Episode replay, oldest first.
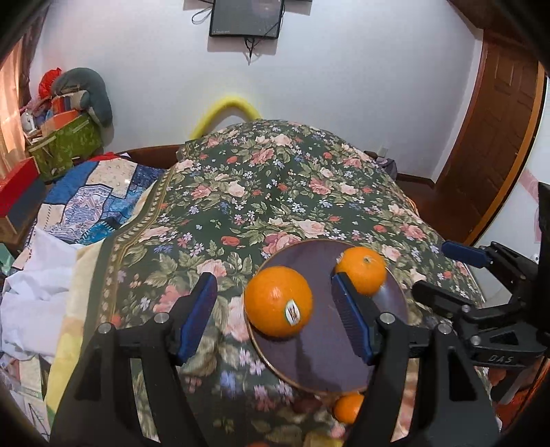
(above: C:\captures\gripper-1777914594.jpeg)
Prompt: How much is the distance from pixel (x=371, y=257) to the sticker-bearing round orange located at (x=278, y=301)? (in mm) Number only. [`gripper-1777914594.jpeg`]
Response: 126

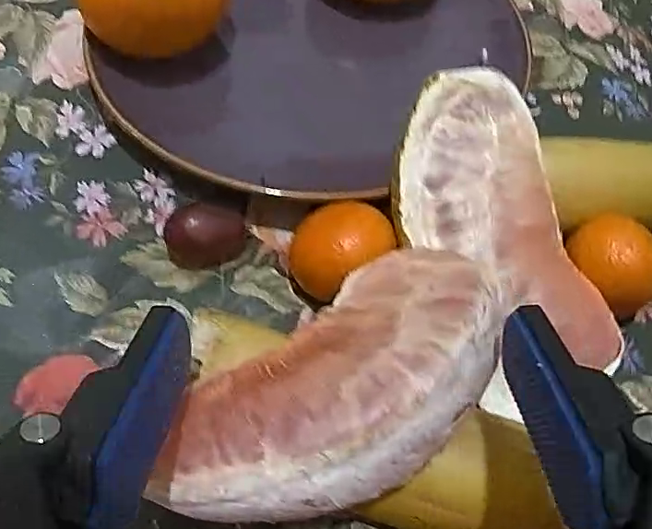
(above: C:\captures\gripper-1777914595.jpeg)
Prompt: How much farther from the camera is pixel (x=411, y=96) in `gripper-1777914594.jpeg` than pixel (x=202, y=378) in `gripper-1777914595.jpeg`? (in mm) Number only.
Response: 1092

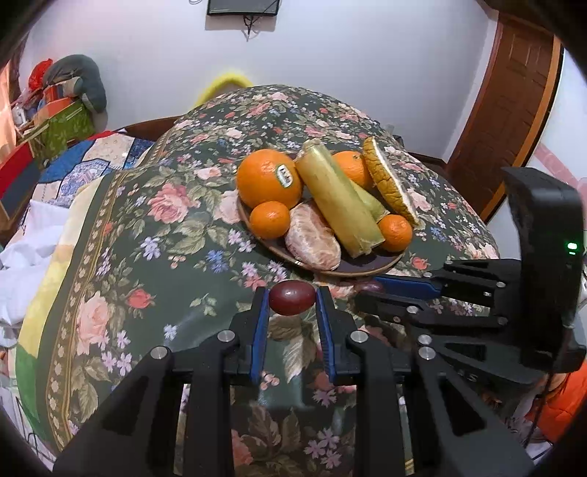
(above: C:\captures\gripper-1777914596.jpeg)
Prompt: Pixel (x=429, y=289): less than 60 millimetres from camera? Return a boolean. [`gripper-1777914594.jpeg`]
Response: False

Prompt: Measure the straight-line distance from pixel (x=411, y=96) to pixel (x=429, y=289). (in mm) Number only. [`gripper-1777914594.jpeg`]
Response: 1840

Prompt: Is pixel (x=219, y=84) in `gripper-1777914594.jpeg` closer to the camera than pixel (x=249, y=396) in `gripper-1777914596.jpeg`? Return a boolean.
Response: False

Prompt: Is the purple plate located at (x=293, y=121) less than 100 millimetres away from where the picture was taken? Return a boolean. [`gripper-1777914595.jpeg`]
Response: False

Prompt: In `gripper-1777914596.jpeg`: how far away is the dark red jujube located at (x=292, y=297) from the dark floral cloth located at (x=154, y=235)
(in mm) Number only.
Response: 150

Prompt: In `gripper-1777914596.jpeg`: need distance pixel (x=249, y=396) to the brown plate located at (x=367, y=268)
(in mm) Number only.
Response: 142

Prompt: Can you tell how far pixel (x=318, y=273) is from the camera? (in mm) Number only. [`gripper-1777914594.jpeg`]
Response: 252

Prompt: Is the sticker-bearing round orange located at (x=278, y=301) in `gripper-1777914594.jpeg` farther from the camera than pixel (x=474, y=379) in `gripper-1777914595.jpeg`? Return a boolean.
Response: True

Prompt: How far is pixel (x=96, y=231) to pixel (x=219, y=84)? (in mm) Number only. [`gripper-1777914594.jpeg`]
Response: 1095

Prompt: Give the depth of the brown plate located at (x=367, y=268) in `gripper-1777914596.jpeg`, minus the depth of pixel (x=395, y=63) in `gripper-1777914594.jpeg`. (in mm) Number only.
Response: -845

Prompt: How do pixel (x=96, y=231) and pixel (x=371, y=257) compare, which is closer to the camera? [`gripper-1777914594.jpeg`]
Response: pixel (x=371, y=257)

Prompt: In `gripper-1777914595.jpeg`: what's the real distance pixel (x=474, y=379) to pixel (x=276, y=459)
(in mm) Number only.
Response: 46

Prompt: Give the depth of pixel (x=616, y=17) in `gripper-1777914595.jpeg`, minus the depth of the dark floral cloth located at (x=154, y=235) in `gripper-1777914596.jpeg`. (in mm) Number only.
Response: 96

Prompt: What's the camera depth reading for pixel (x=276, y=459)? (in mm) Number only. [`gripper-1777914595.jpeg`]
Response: 110

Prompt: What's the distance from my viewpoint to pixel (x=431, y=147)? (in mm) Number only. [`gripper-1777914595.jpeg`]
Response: 168

